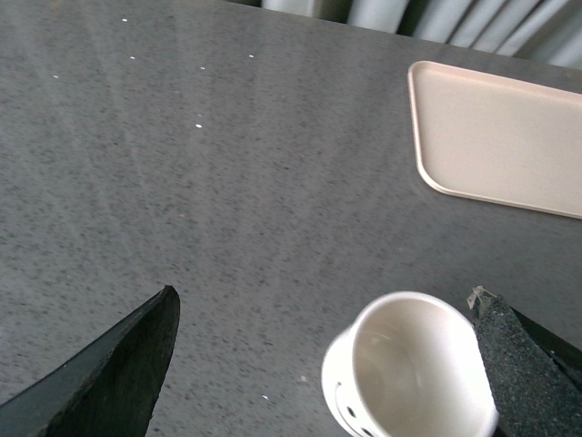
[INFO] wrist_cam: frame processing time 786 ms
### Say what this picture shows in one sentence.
A robot gripper is over a dark speckled surface, with a white cup by its right finger and a pale pink tray further back.

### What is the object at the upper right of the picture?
A pale pink tray

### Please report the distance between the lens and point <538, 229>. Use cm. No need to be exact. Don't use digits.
Thirty-nine centimetres.

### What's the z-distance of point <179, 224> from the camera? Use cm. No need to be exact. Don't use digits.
Thirty-two centimetres.

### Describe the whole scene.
A dark grey, speckled surface fills most of the view, with a white cup near the bottom and a shallow pale pink tray at the upper right. Two dark gripper fingers reach in from the lower corners, and the right one is next to the cup. Along the top edge there is something grey with vertical folds or ridges.

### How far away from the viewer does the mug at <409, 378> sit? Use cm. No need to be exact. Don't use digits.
Twenty-nine centimetres.

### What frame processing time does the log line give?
786 ms

